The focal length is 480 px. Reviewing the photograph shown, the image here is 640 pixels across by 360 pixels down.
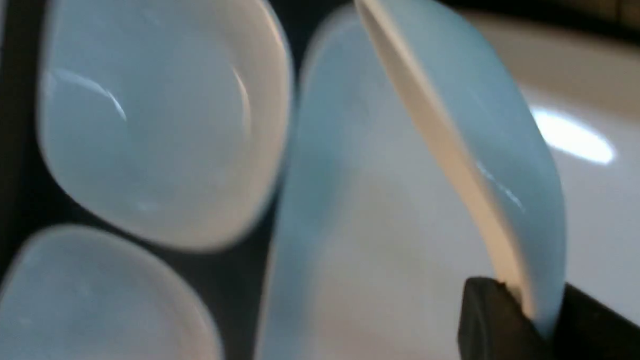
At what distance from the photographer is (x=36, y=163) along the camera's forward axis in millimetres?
263

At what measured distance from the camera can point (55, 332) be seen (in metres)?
0.280

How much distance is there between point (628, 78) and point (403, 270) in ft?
0.458

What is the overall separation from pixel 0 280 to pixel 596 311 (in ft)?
0.948

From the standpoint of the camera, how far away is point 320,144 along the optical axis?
249 millimetres

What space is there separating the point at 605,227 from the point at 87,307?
0.281 meters

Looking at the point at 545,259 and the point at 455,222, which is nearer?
the point at 545,259

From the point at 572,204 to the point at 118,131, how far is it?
240mm

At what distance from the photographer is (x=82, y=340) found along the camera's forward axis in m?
0.281

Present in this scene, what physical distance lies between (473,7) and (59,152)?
0.220m

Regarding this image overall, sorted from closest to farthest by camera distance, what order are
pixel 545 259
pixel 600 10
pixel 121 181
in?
1. pixel 545 259
2. pixel 600 10
3. pixel 121 181

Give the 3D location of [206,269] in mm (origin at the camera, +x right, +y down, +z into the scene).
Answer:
(-63, 50, 269)

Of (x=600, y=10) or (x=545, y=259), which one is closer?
(x=545, y=259)

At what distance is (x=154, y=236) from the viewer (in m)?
0.250

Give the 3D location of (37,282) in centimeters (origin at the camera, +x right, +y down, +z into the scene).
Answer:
(-15.4, 5.6, 26.8)

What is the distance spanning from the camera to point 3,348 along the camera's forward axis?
0.267 metres

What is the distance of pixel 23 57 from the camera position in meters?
0.260

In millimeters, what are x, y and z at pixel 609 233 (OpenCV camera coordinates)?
(141, 26, 231)

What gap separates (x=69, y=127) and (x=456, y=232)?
8.18 inches

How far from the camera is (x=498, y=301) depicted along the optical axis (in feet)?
0.312

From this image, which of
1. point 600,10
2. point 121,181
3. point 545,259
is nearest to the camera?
point 545,259

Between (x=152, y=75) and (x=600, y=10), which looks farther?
(x=152, y=75)

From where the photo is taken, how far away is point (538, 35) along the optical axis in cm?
22.6
